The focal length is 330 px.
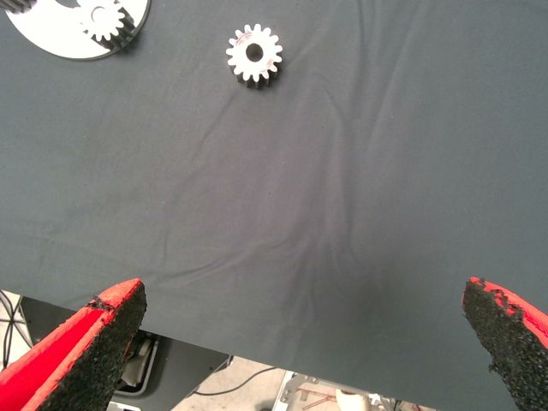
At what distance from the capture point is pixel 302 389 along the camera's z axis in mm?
1273

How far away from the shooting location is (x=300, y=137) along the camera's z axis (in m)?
0.34

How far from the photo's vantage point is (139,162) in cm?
33.9

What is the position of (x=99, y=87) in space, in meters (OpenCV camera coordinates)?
(-0.181, -0.114, 0.328)

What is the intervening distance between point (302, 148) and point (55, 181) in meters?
0.26

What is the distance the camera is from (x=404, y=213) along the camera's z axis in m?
0.36

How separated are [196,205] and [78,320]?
10.99 inches

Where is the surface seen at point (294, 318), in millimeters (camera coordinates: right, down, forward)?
(17, 132, 371)

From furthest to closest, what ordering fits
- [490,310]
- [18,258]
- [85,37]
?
[18,258], [85,37], [490,310]

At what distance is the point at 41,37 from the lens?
31.2cm

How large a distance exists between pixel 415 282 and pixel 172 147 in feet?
1.00

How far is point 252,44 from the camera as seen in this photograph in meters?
0.30

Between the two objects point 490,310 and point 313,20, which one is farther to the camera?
point 313,20

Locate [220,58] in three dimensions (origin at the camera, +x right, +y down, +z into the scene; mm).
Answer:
(-59, -143, 329)

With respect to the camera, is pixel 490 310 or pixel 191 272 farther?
pixel 191 272

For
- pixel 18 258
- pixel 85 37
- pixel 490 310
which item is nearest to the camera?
pixel 490 310

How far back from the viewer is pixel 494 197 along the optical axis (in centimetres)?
36.3

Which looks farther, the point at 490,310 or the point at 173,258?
the point at 173,258

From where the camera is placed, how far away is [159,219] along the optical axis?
348 millimetres

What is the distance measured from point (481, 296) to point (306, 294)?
0.953ft

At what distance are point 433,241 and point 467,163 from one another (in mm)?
93

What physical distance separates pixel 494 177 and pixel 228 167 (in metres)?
0.29

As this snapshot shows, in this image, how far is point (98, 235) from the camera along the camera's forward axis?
0.35 meters
